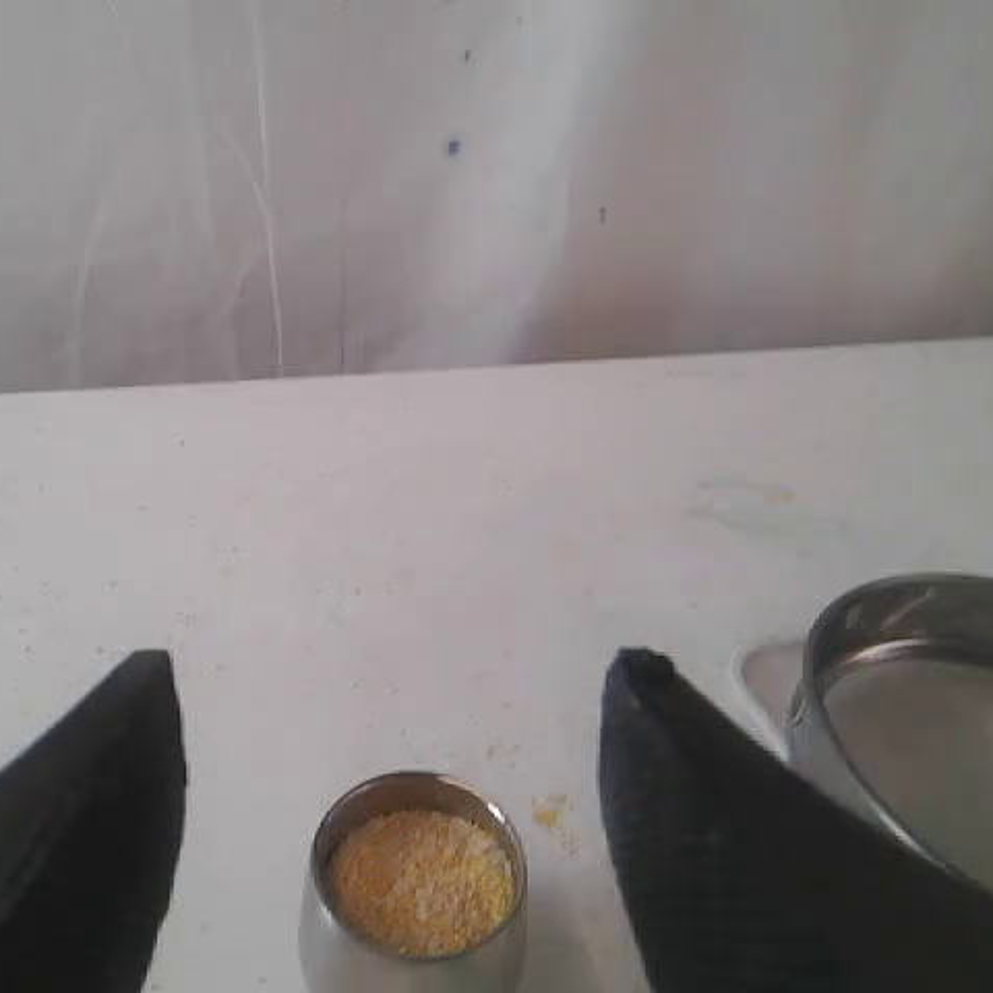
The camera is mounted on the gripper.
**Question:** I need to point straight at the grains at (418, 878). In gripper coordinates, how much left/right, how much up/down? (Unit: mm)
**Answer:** 10 right; 165 down

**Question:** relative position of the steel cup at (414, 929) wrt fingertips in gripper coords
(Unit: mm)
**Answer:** 8 right; 167 down; 134 forward

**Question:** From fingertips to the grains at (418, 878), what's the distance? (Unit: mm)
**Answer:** 224

